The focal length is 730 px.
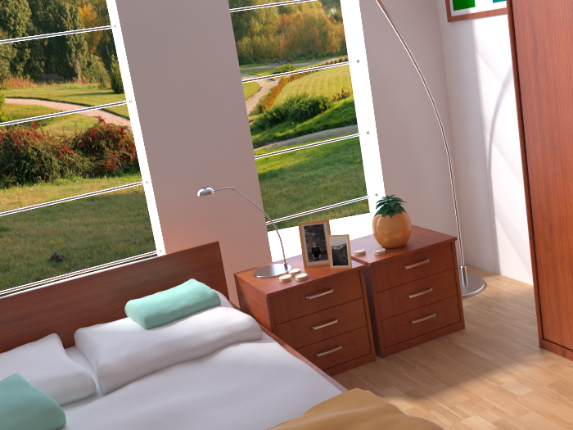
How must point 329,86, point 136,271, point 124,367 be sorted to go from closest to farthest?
point 124,367 < point 136,271 < point 329,86

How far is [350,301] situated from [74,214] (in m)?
2.88

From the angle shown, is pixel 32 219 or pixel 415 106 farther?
pixel 32 219

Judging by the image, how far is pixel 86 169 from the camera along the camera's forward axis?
5.20 m

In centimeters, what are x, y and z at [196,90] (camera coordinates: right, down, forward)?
(-41, -57, 331)

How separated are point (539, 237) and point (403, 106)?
1224 mm

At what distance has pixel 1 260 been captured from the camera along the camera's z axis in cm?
504

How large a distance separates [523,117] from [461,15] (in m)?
1.07

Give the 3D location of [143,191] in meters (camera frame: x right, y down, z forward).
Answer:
(-1.06, -0.18, 5.37)

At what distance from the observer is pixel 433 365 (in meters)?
2.95

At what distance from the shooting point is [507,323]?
3223 mm

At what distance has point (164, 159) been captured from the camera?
3298 millimetres

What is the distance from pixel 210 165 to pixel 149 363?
114 centimetres

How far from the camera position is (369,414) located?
1.97 metres

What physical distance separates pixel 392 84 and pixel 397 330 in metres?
1.32

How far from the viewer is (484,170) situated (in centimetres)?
374

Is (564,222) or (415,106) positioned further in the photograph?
(415,106)

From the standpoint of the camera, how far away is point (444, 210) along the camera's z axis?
3.97m

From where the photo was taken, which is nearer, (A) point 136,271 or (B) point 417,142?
(A) point 136,271

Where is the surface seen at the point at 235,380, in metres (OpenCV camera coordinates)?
(-0.17, 0.55, 2.42)

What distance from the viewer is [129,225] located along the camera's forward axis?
538cm

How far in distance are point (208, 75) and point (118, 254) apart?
2426 mm

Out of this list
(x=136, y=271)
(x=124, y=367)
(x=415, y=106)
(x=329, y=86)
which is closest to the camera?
(x=124, y=367)
